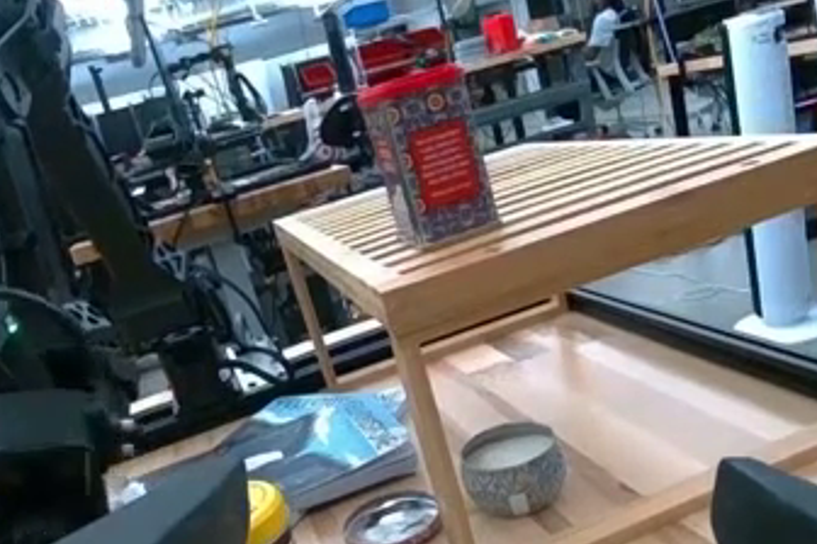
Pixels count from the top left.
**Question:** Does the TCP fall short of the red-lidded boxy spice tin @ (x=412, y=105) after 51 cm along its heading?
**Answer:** No.

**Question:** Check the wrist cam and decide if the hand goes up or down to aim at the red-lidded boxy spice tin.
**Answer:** Up.

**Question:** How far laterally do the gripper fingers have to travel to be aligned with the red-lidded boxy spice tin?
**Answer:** Left by 1.1 cm.

